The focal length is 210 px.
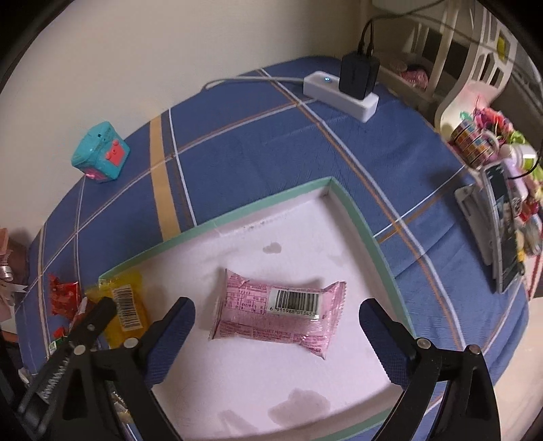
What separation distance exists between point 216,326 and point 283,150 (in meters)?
0.210

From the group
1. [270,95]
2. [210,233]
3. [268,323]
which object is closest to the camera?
[268,323]

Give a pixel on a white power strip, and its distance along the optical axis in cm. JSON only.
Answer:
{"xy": [341, 93], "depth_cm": 23.8}

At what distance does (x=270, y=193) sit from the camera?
0.224 m

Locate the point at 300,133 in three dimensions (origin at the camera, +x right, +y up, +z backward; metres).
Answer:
(0.033, 0.138, -0.249)

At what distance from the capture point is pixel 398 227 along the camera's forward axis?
19.7cm

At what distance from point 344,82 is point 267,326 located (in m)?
0.305

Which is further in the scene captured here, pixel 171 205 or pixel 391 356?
pixel 171 205

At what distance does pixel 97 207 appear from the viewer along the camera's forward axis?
10.19 inches

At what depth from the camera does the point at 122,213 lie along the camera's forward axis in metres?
0.244

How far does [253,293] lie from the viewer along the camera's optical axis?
6.22 inches

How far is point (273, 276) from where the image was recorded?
0.194 metres

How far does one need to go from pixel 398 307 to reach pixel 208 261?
0.186 metres

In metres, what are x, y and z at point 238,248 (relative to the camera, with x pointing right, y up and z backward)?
(-0.036, -0.009, -0.207)

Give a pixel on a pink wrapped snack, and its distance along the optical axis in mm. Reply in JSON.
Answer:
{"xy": [278, 312], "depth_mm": 149}

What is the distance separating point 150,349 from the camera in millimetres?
62

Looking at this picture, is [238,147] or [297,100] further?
[297,100]

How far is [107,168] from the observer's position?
0.806 ft

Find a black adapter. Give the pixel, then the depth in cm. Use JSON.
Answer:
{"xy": [357, 76], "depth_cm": 19.4}

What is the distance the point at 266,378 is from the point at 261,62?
0.517 meters
